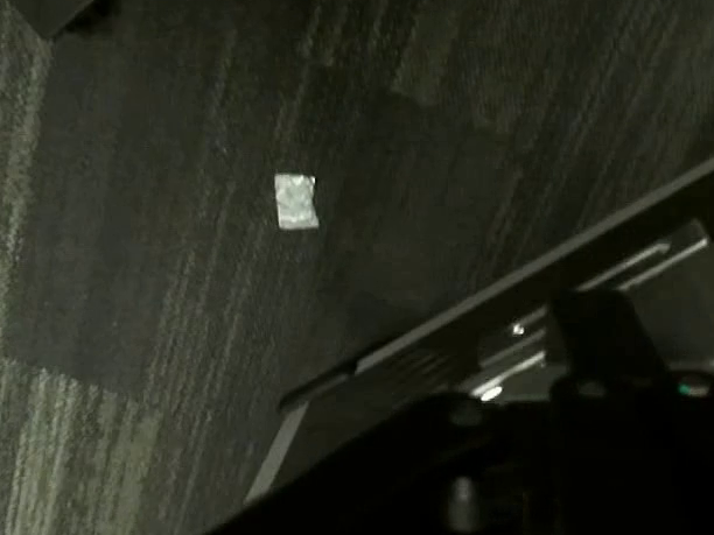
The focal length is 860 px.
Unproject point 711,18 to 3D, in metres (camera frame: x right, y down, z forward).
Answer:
(0.352, -0.249, 0.833)

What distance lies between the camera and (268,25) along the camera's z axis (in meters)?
0.926

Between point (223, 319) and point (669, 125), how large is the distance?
55.1 cm

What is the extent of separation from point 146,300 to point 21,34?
310 mm

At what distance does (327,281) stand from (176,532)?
1.367 ft

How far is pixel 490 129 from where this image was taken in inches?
35.82

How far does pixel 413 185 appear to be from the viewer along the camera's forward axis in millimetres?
945

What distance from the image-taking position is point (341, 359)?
3.363 feet

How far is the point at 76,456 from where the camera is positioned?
3.737ft

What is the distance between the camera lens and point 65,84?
3.244ft

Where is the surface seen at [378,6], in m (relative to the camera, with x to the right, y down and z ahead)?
(0.025, -0.265, 0.898)

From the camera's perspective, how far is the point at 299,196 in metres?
0.975

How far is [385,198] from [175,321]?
29.9 cm

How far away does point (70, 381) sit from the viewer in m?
1.106

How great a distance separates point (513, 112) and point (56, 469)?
0.740 meters

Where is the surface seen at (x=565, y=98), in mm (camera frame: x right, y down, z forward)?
(217, -176, 885)

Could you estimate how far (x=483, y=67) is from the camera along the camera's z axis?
893 millimetres

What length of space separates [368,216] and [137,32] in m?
0.305
